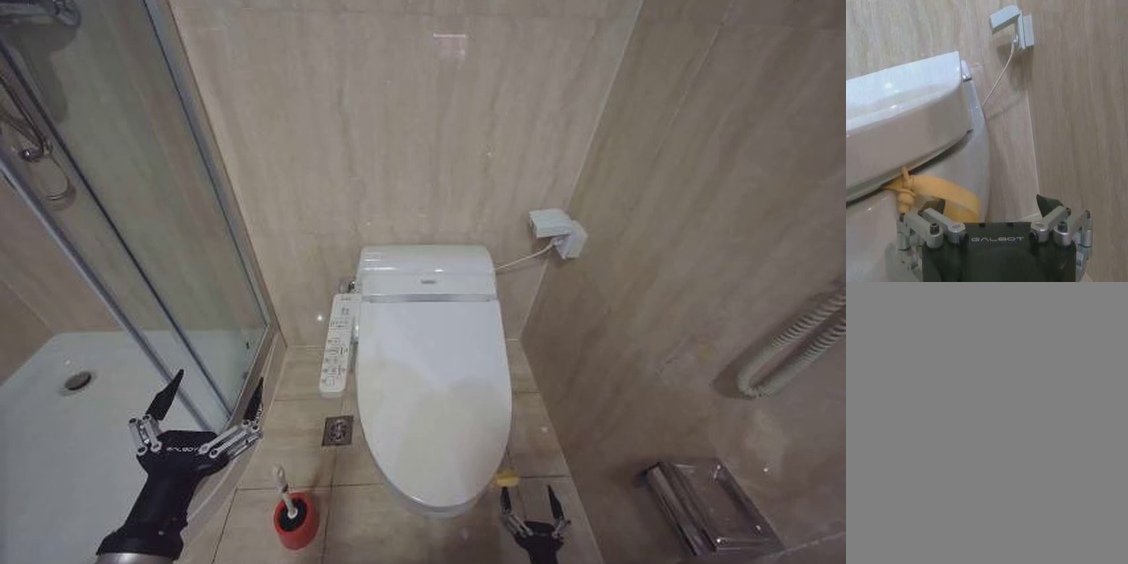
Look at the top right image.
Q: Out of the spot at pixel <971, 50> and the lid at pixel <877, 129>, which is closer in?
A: the lid at pixel <877, 129>
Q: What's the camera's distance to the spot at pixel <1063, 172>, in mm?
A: 629 mm
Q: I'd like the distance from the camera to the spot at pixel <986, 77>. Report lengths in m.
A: 0.854 m
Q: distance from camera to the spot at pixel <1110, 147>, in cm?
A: 40.2 cm
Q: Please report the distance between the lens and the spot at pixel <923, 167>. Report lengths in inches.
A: 10.3 in
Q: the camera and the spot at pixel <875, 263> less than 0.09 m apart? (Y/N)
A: N
